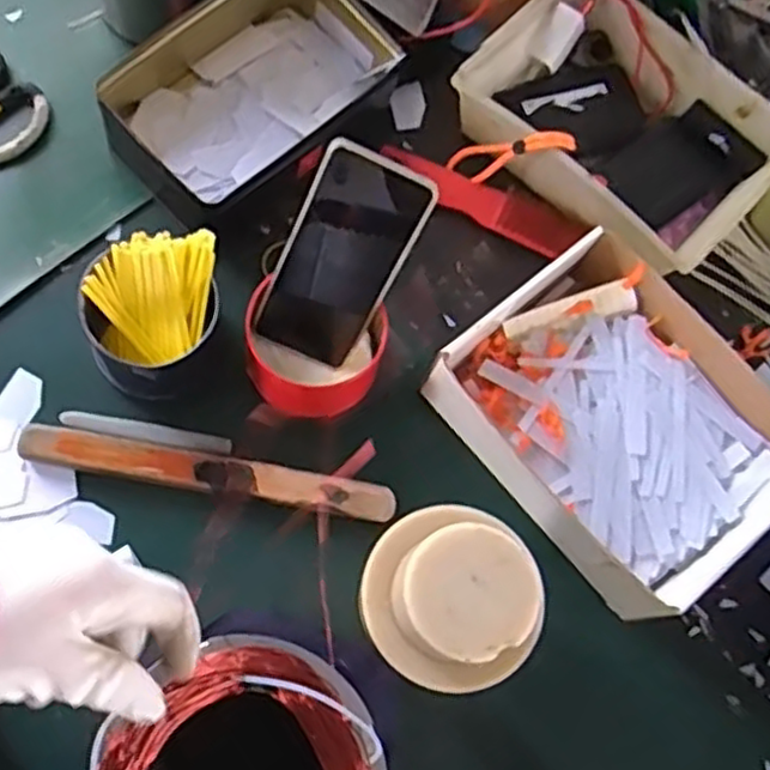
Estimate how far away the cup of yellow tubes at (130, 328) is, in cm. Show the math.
Edge pixels: (144, 231), (145, 400)
Physical size ~ 12.5 cm
Size in the image = sqrt((145 - 144)**2 + (400 - 231)**2) = 169 px
Focal length ~ 800 px
Depth = focal length * physical size / size in the image = 800 * 12.5 / 169 = 59.2 cm
